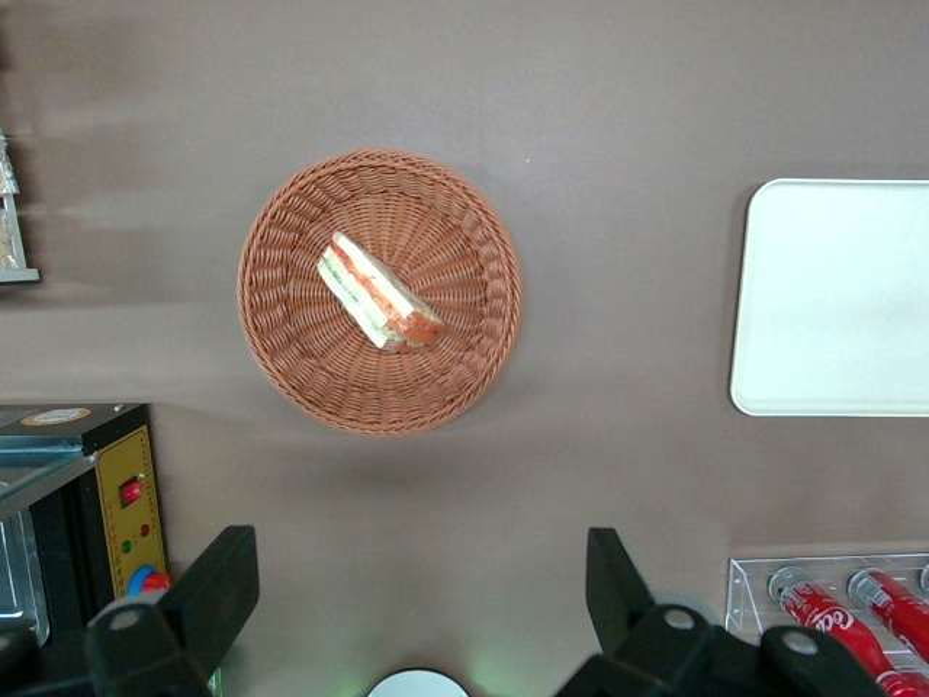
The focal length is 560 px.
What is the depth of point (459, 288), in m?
0.616
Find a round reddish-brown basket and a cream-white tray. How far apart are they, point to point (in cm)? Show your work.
Round reddish-brown basket: at (291, 365), depth ≈ 61.2 cm
Cream-white tray: at (833, 298), depth ≈ 63.2 cm
Gap in the image plane ≈ 61.1 cm
Depth gap = 63.2 - 61.2 = 2.0 cm
Straight-line distance = sqrt(gap in the image plane^2 + depth gap^2) = sqrt(61.1^2 + 2.0^2) = 61.1 cm
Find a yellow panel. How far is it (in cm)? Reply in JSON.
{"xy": [124, 494], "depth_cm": 59.3}
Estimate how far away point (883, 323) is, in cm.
63.8
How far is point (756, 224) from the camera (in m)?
0.616
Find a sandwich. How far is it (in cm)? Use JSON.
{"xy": [378, 295], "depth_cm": 52.6}
